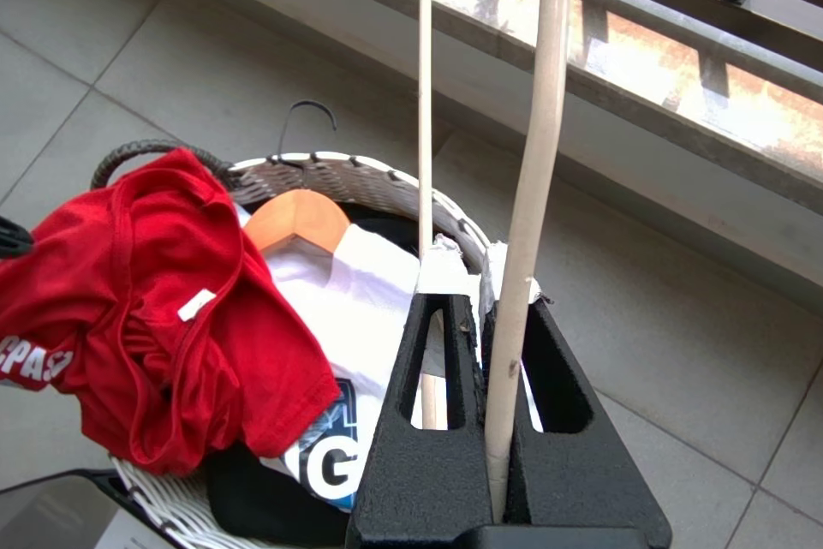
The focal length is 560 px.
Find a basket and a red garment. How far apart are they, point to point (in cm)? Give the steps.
Basket: at (356, 179), depth: about 50.0 cm
Red garment: at (59, 319), depth: about 40.8 cm
Offset in the image plane: about 24.0 cm
Depth offset = 50.0 - 40.8 = 9.2 cm
Distance = sqrt(offset in the image plane^2 + depth offset^2) = sqrt(24.0^2 + 9.2^2) = 25.7 cm
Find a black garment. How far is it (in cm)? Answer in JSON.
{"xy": [265, 509], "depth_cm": 44.8}
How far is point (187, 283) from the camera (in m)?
0.432
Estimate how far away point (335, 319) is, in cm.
45.8
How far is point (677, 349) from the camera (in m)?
0.733
